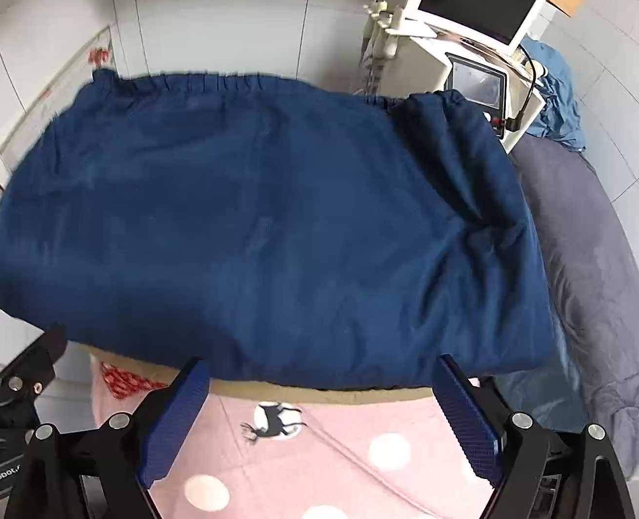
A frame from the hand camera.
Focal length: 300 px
Can you tell how far point [398, 104] is from the camera?
12.0 inches
Let me know the depth of point [382, 23].
21.6 inches
How far is point [344, 282] away from point [382, 23]?
27.2 inches
Which is at less depth: point [275, 148] or point [400, 416]?
point [275, 148]
Find the depth of point [498, 343].
8.6 inches
What margin of depth does point [318, 117] have over point [344, 282]?
1.9 inches
